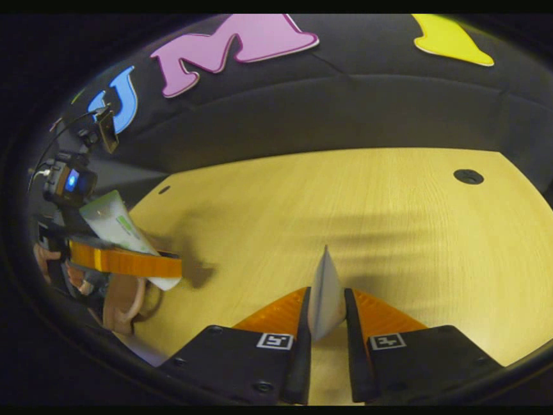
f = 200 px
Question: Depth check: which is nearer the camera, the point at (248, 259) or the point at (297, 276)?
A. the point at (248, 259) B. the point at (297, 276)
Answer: B

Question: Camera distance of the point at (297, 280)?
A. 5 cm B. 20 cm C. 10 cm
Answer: B

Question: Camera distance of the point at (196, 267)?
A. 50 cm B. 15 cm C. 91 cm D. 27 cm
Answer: D

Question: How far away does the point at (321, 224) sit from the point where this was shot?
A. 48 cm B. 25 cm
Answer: B

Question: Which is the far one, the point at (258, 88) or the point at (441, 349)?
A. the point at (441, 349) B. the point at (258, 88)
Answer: B

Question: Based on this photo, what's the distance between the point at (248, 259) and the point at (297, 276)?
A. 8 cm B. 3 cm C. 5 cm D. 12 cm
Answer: A

